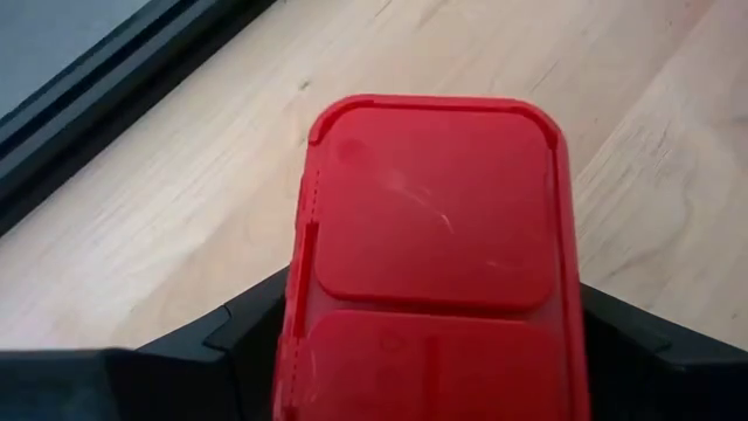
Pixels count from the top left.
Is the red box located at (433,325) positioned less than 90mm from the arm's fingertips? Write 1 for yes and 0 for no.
1
